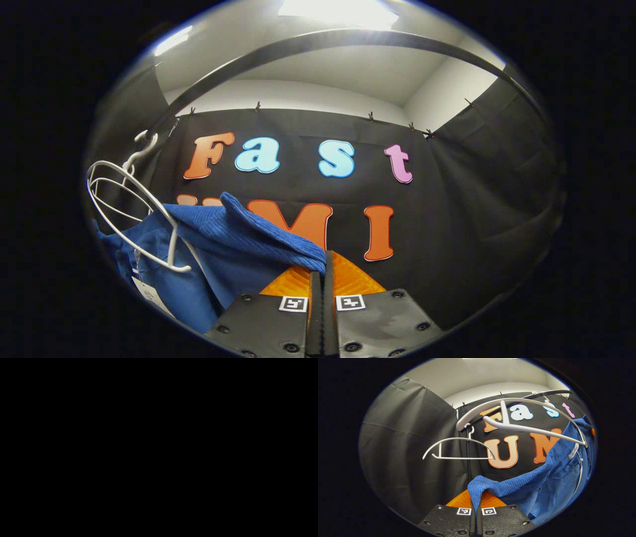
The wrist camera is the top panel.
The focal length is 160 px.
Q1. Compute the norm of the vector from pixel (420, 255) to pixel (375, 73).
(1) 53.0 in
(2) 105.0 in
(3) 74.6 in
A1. 3

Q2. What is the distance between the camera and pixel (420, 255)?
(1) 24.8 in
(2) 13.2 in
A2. 1

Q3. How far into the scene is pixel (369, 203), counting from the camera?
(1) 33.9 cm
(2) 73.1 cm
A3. 2

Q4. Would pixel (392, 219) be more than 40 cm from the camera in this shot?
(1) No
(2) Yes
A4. 2

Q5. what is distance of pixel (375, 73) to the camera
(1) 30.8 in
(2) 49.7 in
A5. 2

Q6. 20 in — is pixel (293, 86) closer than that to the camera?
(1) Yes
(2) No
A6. 2

